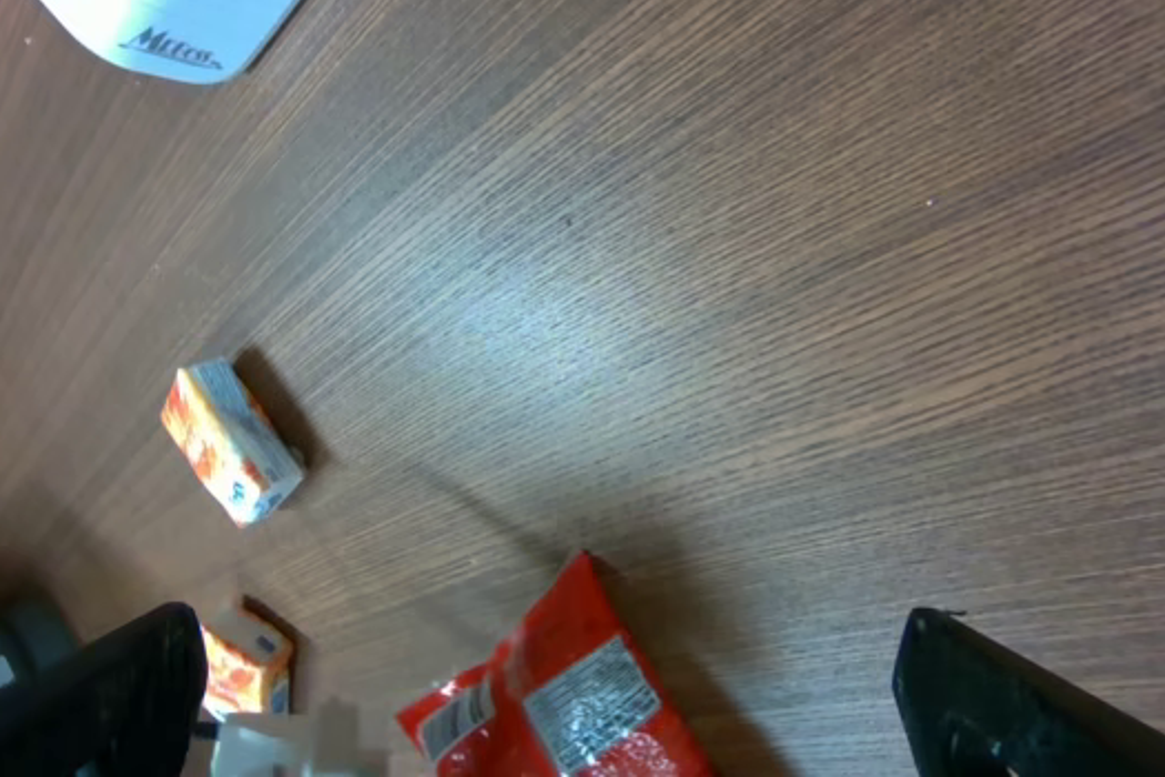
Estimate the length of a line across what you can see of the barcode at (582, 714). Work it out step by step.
True size ≈ 4.2 cm
Edges: (544, 741), (641, 675)
Size in the image = √((641 − 544)² + (741 − 675)²) = 117 px
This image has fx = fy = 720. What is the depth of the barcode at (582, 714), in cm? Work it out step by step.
Distance from the camera = focal length × true size / size in the image = 720 × 4.2 / 117 = 25.8 cm
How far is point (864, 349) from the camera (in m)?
0.210
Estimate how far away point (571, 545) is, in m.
0.287
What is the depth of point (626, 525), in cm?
27.1
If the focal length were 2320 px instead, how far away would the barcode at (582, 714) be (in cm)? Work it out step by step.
Distance from the camera = focal length × true size / size in the image = 2320 × 4.2 / 117 = 83.3 cm
